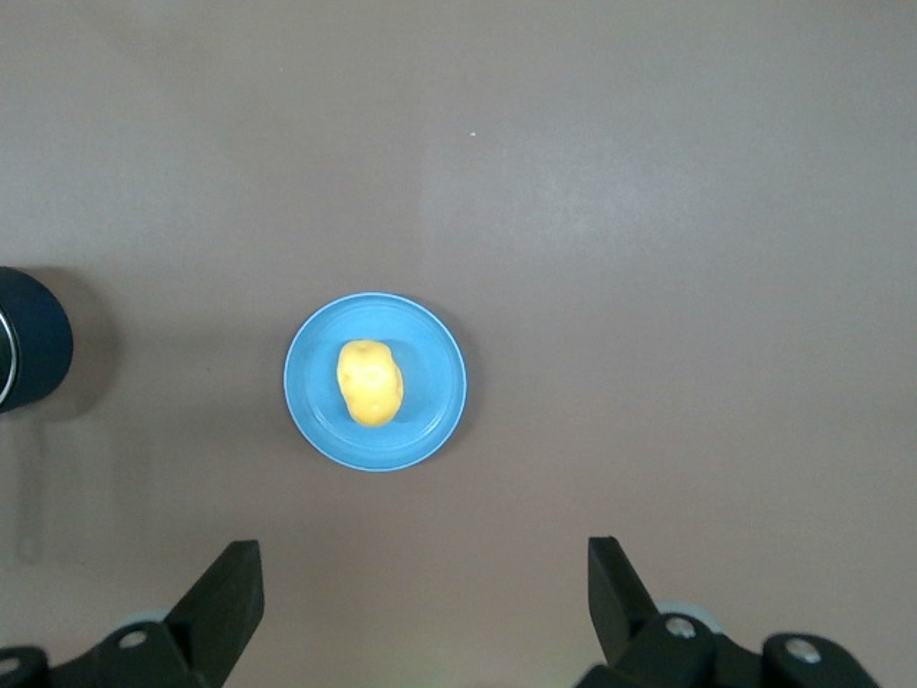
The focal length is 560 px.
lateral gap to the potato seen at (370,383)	left: 7.8 cm
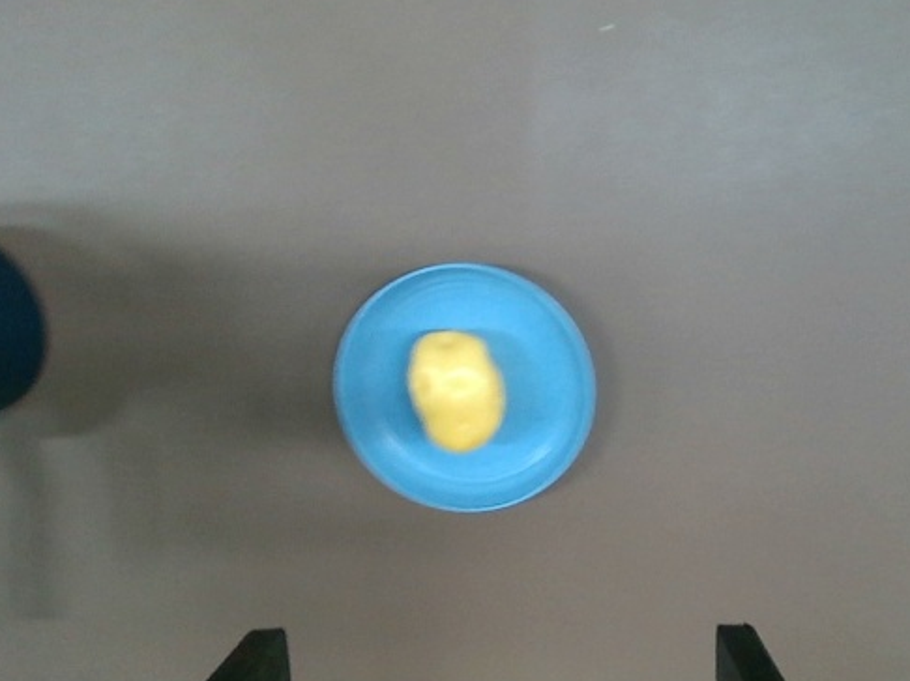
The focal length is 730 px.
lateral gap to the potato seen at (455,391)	left: 5.4 cm
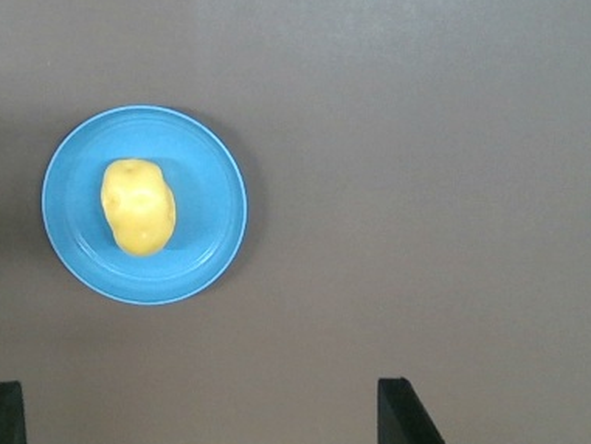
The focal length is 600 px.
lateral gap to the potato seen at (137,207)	left: 7.9 cm
